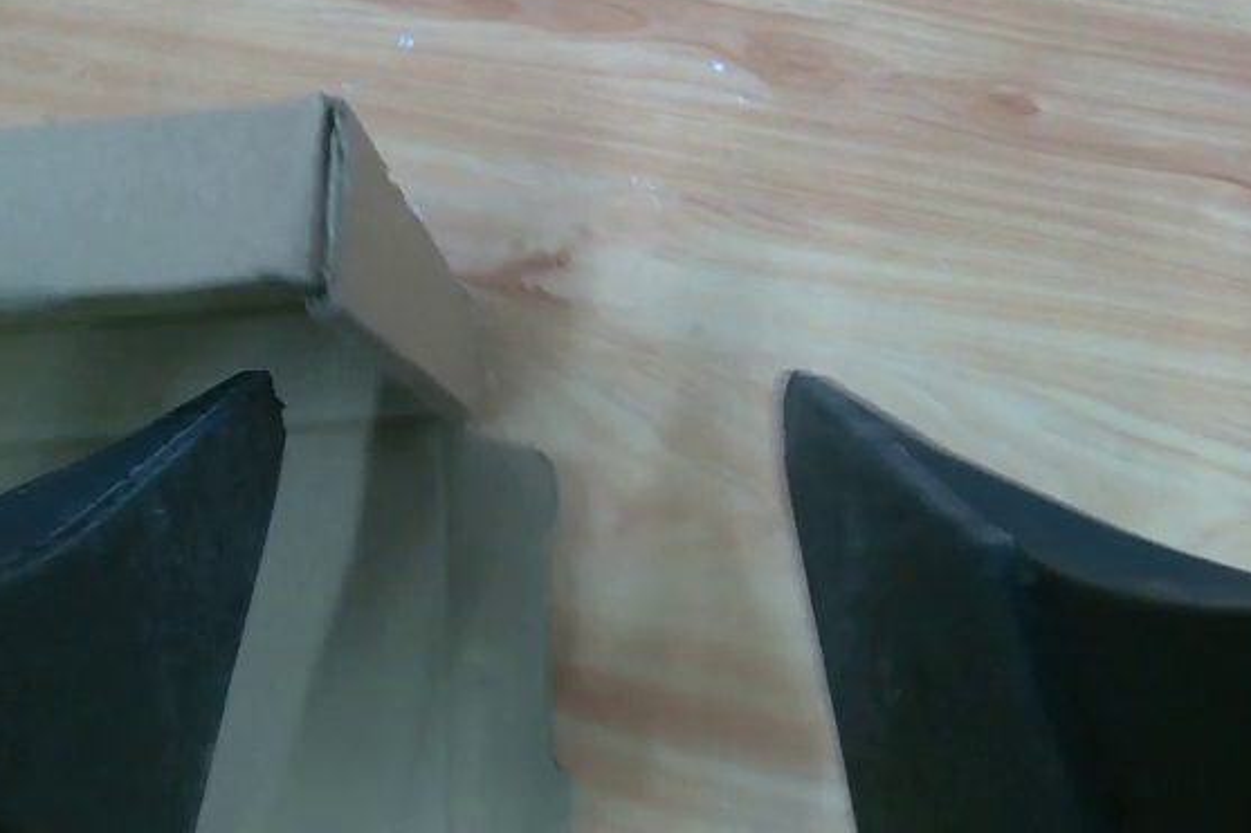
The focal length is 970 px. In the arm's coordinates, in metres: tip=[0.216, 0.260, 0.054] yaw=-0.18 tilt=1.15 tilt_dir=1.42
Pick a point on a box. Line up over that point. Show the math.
Box: at (19, 281)
Spot straight below the gripper: (514, 438)
Error right in the picture ≈ -0.050 m
Error up in the picture ≈ 0.008 m
Picture right, in the arm's axes = (cos(yaw), sin(yaw)) = (cos(-0.18), sin(-0.18)) = (0.984, -0.179)
Picture up, in the arm's axes = (-sin(yaw), cos(yaw)) = (0.179, 0.984)
Move = error right · picture right + error up · picture up = -0.050 · (0.984, -0.179) + 0.008 · (0.179, 0.984) = (-0.048, 0.017) m
Target = tip + move = (0.216, 0.260) + (-0.048, 0.017) = (0.168, 0.277) m
Length of the move = √((-0.048)² + 0.017²) = 0.051 m
Already lined up (within 0.02 m)? 0.051 ≥ 0.02, so no
